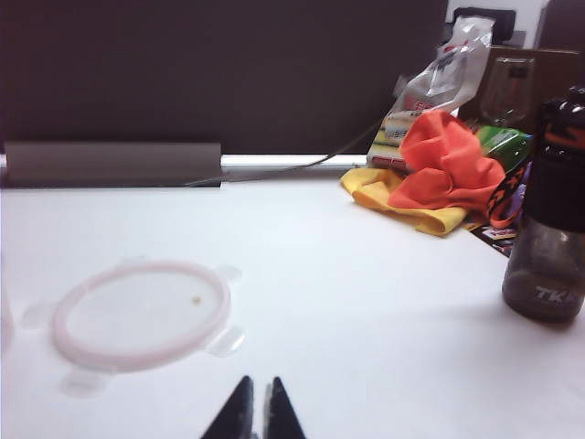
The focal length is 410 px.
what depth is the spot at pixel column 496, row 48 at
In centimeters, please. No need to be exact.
66
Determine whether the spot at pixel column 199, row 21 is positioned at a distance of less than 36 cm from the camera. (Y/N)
N
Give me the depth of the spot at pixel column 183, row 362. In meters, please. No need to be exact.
0.33
